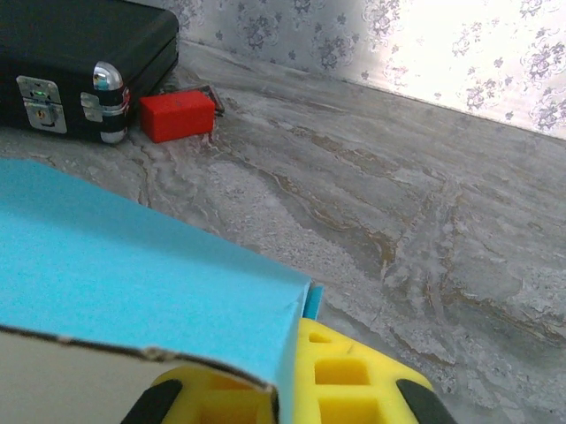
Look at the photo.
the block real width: 4.0 centimeters
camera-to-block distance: 29.9 centimeters
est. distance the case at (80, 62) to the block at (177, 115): 7.9 centimeters
